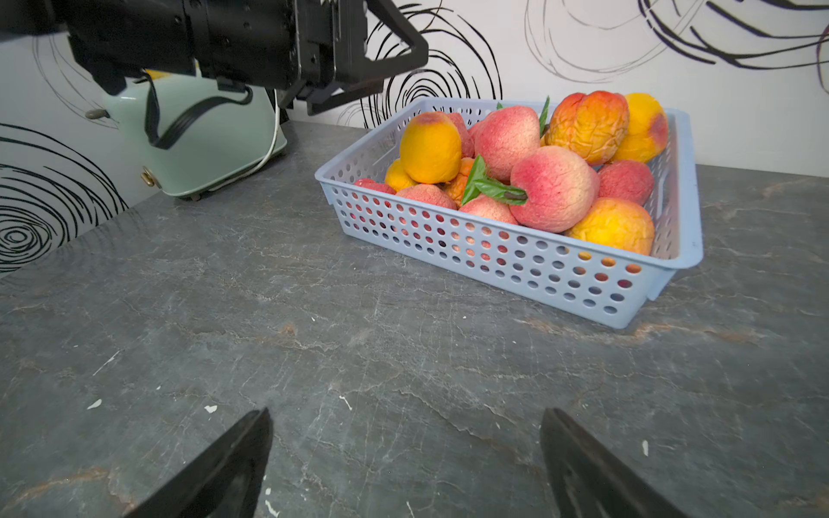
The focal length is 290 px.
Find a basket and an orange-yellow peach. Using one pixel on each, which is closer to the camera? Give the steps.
Basket: pixel (597, 281), depth ≈ 22.0 cm
Orange-yellow peach: pixel (588, 124), depth ≈ 26.9 cm
Comparison: 22.0 < 26.9
Answer: basket
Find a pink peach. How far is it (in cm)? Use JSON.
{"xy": [557, 178], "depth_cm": 22.5}
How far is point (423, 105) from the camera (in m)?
0.465
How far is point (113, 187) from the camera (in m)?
0.559
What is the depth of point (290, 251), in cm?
37.6
